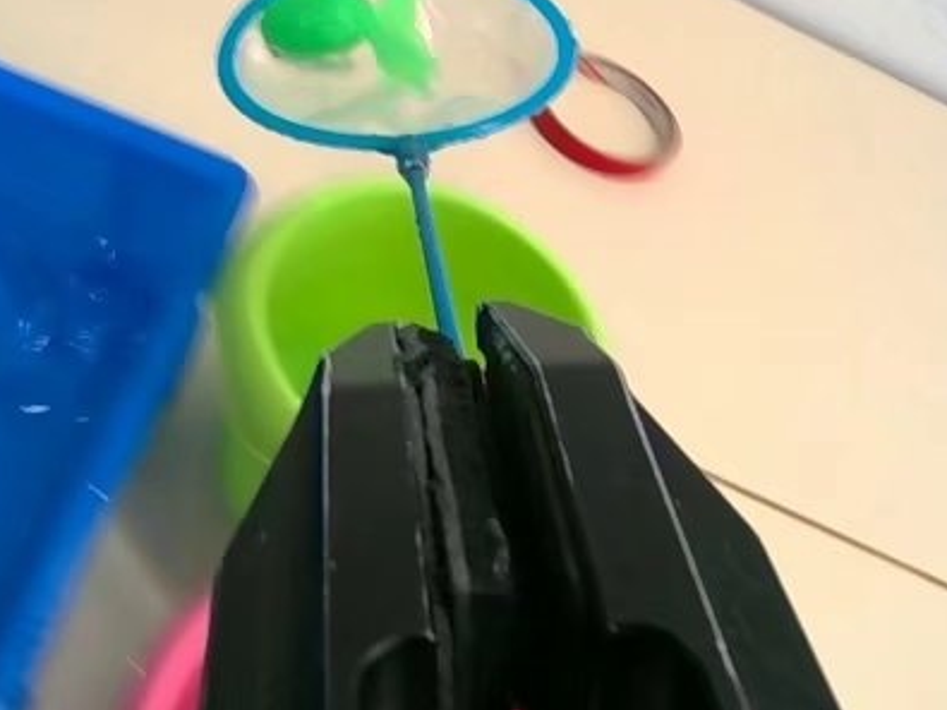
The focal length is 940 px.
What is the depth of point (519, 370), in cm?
7.4
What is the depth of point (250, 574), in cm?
6.1
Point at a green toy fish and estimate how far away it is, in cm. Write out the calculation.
Pixel: (320, 20)
Edge pixels: (277, 0), (421, 35)
Size in the image = √((421 − 277)² + (35 − 0)²) = 148 px
Actual size ≈ 3.2 cm
Depth = focal length × actual size ÷ size in the image = 940 × 3.2 ÷ 148 = 20.3 cm
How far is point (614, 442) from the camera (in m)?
0.07
